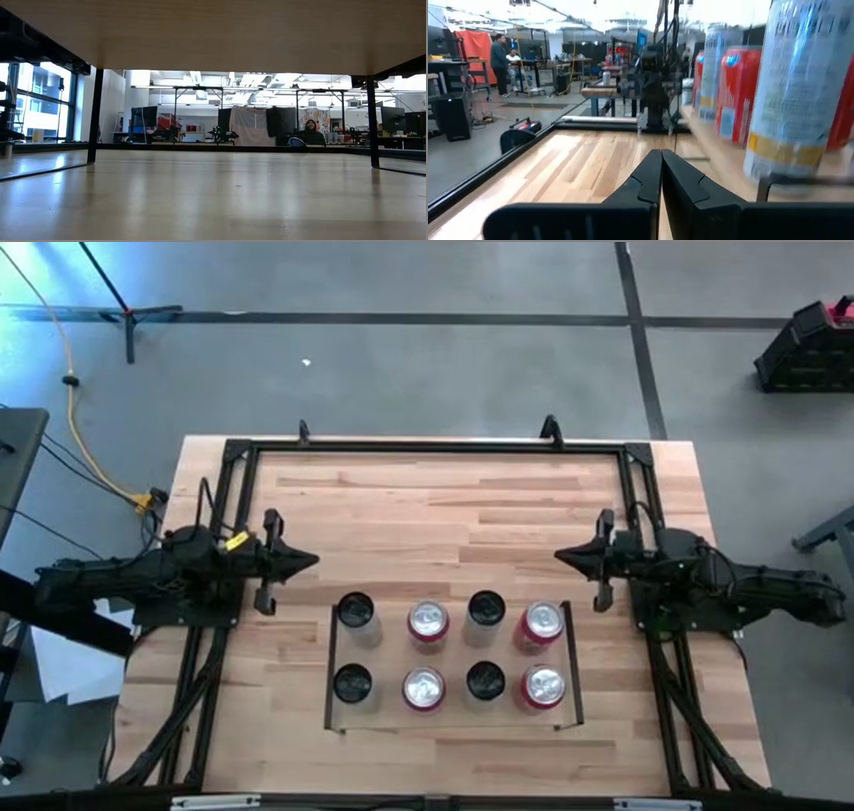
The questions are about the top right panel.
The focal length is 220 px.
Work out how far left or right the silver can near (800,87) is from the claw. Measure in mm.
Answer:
right: 103
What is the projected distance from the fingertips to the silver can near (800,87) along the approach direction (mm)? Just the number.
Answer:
57
